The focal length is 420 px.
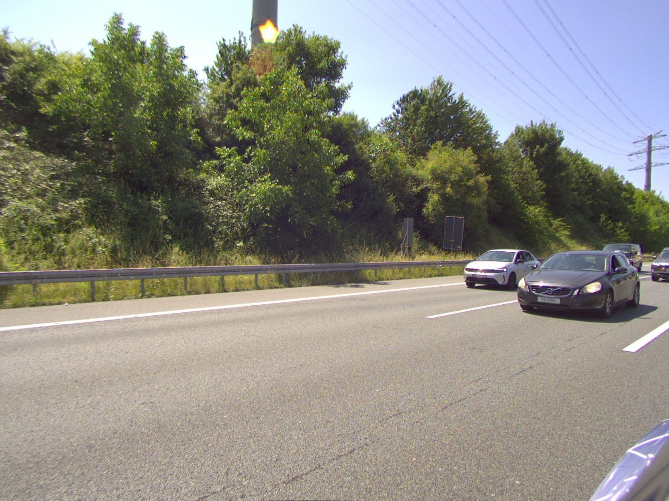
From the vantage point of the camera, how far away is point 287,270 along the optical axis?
1556 cm

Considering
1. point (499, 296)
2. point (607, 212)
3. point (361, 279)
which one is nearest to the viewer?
point (499, 296)

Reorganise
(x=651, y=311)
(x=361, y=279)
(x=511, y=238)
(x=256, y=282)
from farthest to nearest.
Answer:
(x=511, y=238), (x=361, y=279), (x=256, y=282), (x=651, y=311)

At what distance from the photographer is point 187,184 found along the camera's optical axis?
70.1 feet

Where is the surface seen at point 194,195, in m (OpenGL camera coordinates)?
(-6.90, 2.63, -20.01)

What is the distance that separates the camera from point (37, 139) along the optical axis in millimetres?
16952

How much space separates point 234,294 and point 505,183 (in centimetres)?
3579

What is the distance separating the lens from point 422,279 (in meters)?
19.4

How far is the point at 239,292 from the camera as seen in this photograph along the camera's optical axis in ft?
41.8

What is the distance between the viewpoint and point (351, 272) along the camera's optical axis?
732 inches

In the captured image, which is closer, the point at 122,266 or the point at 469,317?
the point at 469,317

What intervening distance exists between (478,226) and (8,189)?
2886 cm

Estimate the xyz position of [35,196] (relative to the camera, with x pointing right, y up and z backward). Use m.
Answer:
(-10.51, 1.85, -13.92)

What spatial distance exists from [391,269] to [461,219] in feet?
27.4

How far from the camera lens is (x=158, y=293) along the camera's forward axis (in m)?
12.1

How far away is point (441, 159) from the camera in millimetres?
30753

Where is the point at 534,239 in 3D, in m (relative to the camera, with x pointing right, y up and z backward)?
(19.72, 1.07, -42.36)

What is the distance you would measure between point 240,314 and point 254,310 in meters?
0.68

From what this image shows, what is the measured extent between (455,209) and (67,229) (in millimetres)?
24386

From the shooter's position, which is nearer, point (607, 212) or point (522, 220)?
point (522, 220)

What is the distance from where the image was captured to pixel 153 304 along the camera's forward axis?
10077mm

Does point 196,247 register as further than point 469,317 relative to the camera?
Yes

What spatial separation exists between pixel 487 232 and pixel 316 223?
24750 millimetres
